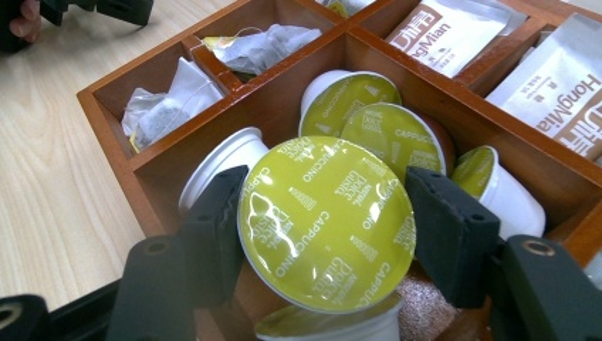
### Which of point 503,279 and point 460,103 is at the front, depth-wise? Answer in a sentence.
Point 503,279 sits closer.

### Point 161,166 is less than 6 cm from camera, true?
no

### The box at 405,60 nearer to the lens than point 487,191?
no

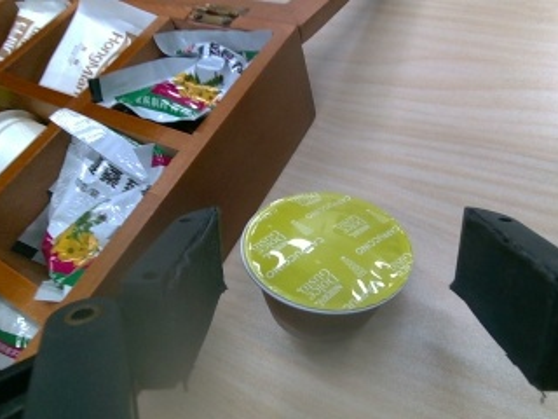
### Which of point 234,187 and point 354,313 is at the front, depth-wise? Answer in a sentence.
Point 354,313 sits closer.

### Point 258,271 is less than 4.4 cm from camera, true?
no

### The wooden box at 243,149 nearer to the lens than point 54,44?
yes

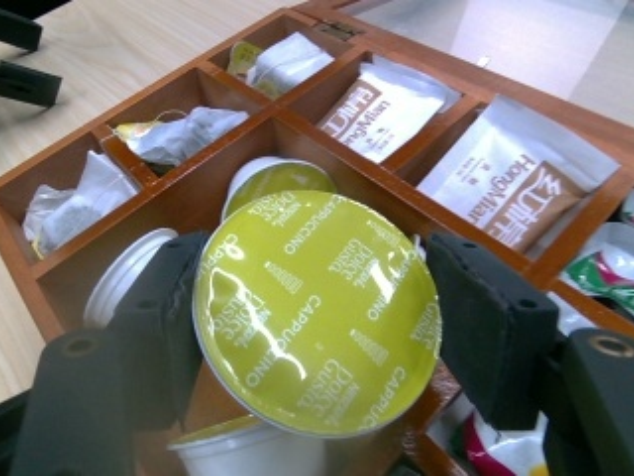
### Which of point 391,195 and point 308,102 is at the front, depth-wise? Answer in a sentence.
Point 391,195 sits closer.

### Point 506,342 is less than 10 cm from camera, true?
yes

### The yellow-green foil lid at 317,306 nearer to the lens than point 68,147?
yes

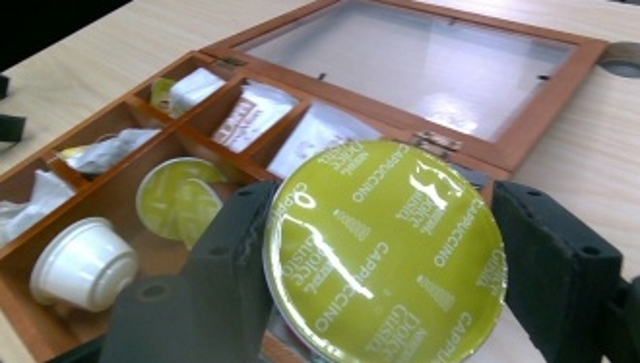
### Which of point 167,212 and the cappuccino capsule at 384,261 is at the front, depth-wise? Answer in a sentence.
The cappuccino capsule at 384,261 sits closer.

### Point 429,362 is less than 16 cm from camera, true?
yes

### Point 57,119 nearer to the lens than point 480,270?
no

